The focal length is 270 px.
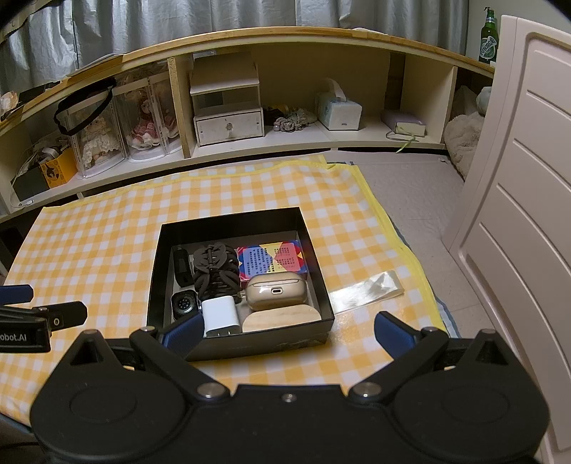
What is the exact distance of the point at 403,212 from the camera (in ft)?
1.60

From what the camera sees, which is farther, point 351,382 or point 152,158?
point 152,158

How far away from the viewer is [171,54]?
1.265ft

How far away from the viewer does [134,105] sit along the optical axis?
549 millimetres

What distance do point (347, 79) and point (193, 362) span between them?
85.4 cm

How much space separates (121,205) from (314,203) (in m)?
0.38

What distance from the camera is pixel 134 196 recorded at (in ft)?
1.48

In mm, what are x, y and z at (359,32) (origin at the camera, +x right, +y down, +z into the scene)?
(140, -457, 418)

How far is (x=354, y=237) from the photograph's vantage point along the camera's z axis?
409 millimetres

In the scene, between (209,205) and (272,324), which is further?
(209,205)

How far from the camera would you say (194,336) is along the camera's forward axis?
4.42 inches

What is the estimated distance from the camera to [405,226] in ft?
1.52

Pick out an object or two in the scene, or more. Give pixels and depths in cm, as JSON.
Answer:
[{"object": "black open box", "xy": [228, 223], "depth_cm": 36.0}, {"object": "white door panel", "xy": [518, 214], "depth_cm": 25.8}, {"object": "colourful card box", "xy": [273, 259], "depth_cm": 36.2}, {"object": "white charger", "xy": [220, 316], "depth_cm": 29.3}, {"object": "curved wooden shelf", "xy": [286, 39], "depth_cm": 41.7}, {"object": "beige earbud case", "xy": [277, 291], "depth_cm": 30.5}]

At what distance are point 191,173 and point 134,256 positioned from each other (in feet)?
0.70

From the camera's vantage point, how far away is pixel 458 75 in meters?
0.66

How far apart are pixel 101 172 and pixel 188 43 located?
416 mm

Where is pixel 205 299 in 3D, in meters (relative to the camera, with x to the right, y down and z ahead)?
(-0.111, 0.067, 0.320)
